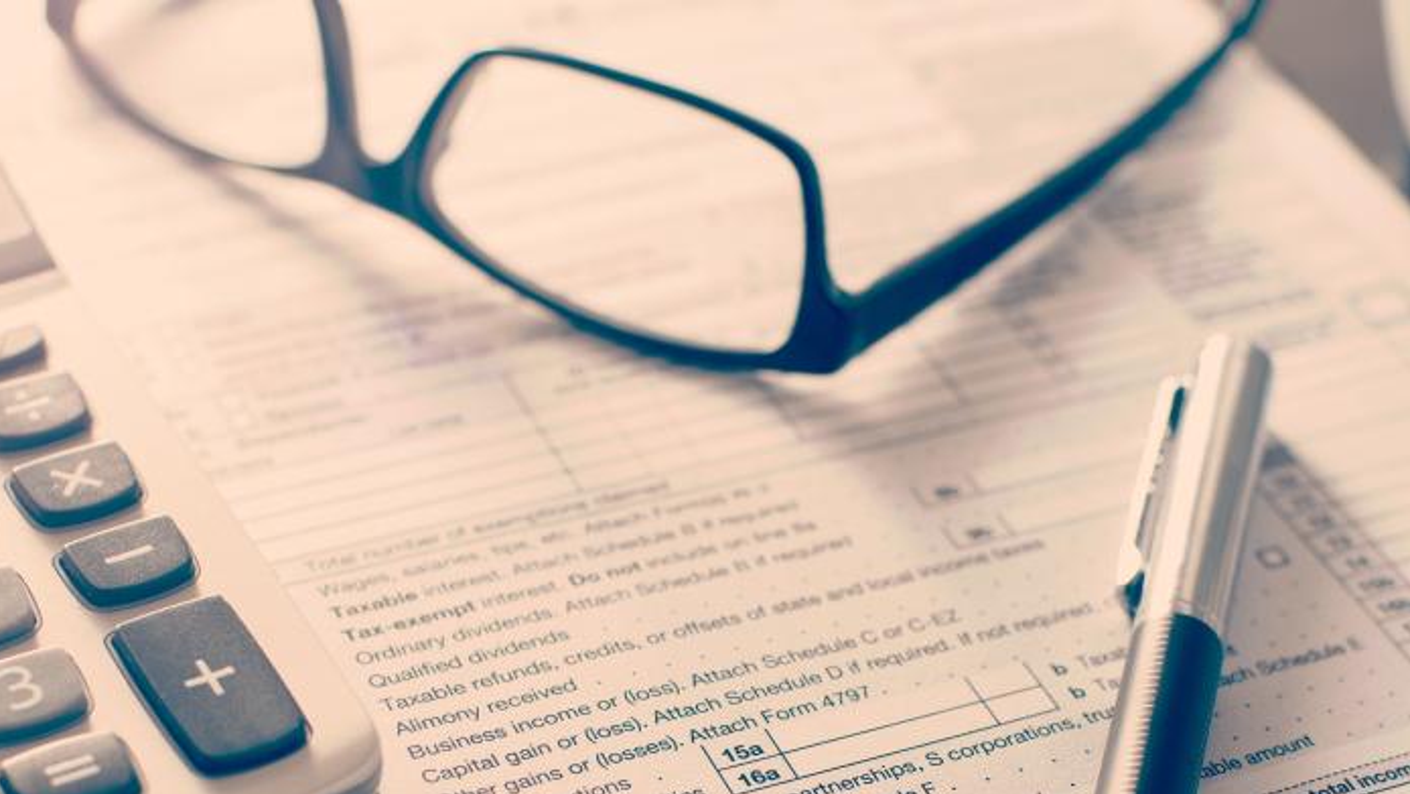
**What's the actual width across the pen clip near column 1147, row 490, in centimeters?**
0.4

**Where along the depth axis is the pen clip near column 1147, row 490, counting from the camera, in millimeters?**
443

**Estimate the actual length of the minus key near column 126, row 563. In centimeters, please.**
1.8

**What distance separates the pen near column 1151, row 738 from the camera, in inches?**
15.4

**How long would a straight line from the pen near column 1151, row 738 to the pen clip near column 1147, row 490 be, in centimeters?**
6.2

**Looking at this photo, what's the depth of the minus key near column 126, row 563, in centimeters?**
39.4

